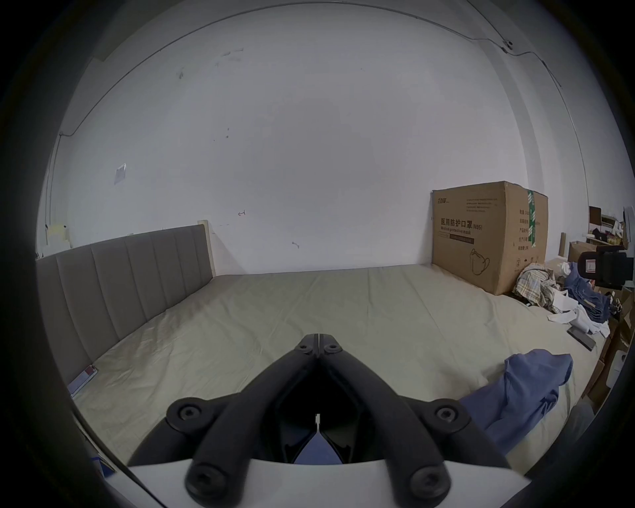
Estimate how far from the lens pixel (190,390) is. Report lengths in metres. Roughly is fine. Depth: 0.27 m.
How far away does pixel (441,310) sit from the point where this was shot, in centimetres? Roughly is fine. About 55 cm.
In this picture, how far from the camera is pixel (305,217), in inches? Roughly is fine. About 44 in.
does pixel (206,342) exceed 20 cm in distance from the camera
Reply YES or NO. YES
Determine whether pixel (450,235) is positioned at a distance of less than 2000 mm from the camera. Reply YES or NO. YES
